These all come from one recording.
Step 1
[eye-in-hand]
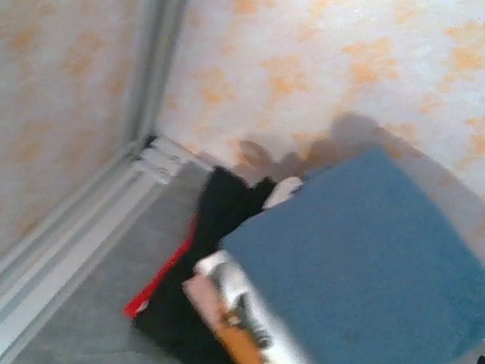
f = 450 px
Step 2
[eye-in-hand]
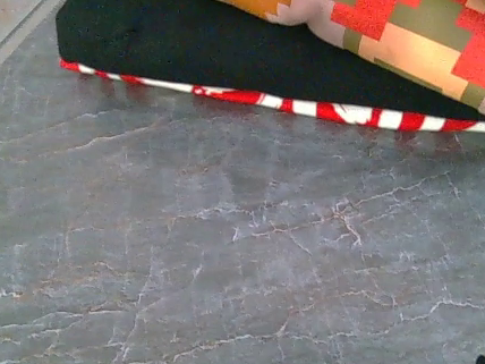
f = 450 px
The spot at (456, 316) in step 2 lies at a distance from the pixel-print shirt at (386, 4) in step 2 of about 111 millimetres.
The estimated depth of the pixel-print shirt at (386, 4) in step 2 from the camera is 160 millimetres.
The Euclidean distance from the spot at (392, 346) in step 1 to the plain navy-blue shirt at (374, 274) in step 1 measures 60 millimetres.
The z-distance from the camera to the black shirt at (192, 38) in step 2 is 205 millimetres.
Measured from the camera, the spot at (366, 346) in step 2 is 146 millimetres away.
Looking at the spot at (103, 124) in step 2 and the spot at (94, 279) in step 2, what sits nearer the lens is the spot at (94, 279) in step 2.
